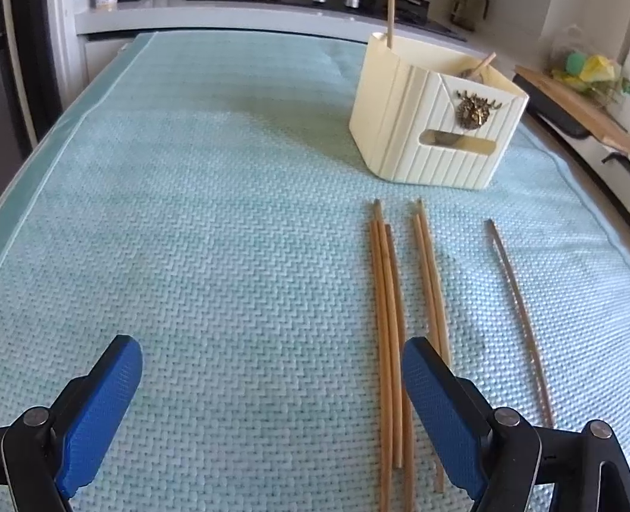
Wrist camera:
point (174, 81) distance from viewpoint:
18 inches.
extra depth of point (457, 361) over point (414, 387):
5 inches.
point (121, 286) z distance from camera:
9 inches.
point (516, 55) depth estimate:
37 inches.
